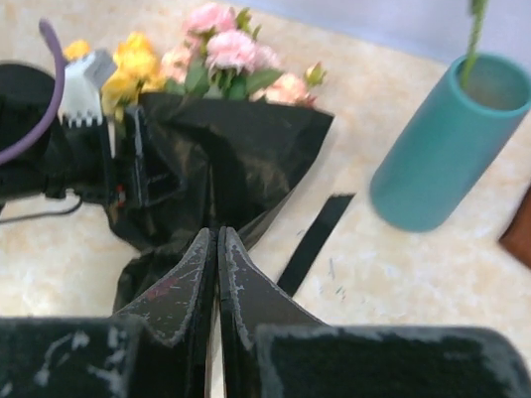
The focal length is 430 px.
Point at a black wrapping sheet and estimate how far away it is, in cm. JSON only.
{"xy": [239, 146], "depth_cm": 48.6}
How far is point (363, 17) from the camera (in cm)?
65.7
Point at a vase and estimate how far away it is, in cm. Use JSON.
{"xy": [462, 126], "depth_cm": 36.1}
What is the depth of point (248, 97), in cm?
54.9
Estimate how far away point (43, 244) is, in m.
0.523
